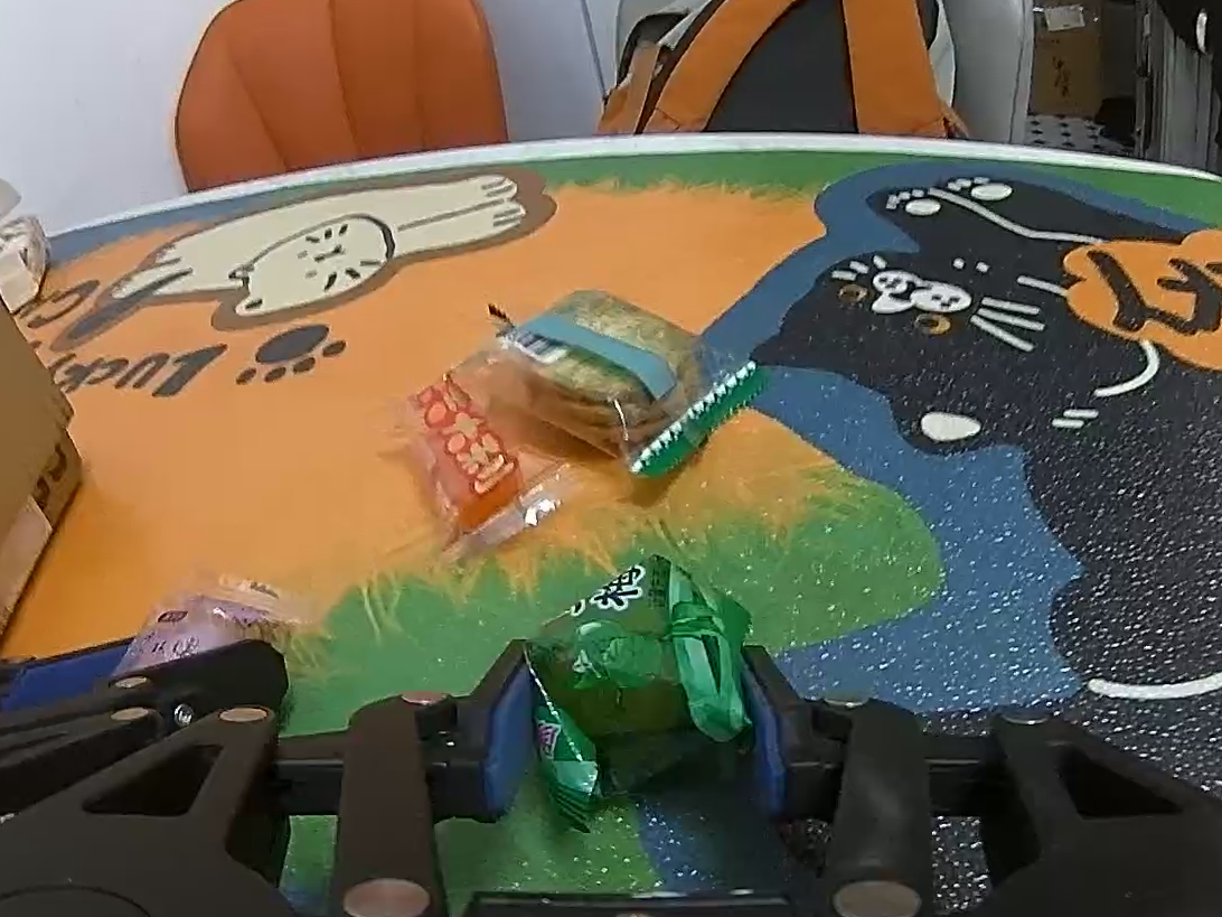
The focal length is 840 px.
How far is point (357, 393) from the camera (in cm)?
30.7
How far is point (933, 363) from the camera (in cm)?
25.5
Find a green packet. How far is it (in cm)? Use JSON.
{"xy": [638, 670], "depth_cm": 12.4}
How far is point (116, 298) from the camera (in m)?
0.48
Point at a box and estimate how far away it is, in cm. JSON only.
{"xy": [1067, 22], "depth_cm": 211.3}
